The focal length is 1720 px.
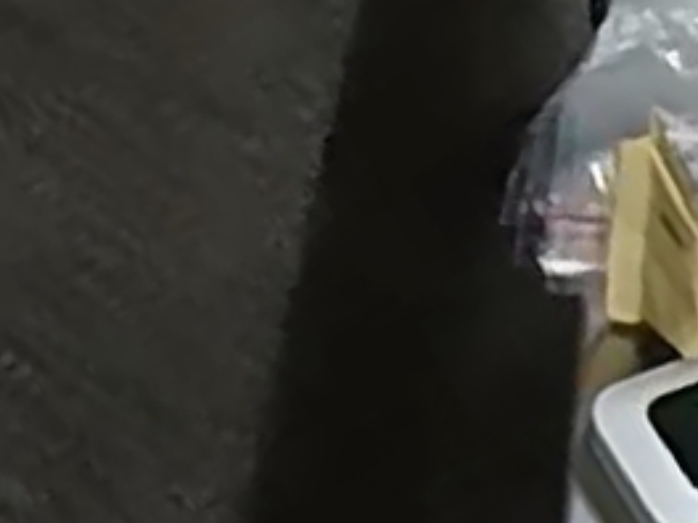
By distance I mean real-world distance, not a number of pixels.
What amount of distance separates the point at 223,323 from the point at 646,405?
3.153ft

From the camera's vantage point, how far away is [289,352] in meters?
1.40

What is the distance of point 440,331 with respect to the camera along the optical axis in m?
1.30

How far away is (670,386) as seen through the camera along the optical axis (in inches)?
20.40

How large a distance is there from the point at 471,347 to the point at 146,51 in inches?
22.65

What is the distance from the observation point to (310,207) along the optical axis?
153.0cm

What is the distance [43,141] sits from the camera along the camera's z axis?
62.61 inches

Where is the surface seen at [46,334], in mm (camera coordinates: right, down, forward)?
(-253, 60, 1452)

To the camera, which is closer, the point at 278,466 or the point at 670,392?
the point at 670,392

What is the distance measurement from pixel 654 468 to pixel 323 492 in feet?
2.64

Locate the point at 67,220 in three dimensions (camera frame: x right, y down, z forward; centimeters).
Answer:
(-24.9, -3.7, 153.3)

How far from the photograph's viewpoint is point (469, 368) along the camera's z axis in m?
1.27

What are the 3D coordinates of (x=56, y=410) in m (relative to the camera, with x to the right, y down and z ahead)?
(-0.236, 0.121, 1.407)

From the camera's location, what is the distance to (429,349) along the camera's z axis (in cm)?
130.1

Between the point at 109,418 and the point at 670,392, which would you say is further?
the point at 109,418

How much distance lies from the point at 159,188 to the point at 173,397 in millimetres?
244

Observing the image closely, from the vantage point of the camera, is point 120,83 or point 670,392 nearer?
point 670,392

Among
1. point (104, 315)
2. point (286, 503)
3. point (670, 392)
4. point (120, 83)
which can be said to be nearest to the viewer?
point (670, 392)

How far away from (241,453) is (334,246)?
0.20 metres

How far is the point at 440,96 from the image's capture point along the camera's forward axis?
4.908 feet

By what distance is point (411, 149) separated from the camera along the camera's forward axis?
1.48 metres

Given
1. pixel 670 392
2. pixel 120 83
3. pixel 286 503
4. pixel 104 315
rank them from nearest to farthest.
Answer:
pixel 670 392, pixel 286 503, pixel 104 315, pixel 120 83

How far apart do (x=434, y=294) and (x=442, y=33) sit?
1.085 ft
